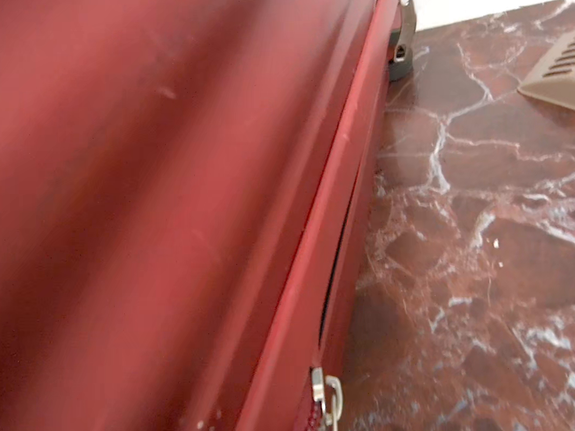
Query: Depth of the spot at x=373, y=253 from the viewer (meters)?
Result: Roughly 0.258 meters
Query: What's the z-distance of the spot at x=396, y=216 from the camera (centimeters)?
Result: Roughly 27.0 centimeters
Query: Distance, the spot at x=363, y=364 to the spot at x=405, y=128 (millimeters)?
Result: Roughly 201 millimeters
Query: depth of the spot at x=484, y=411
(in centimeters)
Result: Roughly 17.7 centimeters
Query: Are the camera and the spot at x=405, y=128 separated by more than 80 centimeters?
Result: No
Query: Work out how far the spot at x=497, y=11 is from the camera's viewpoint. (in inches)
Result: Roughly 15.1 inches
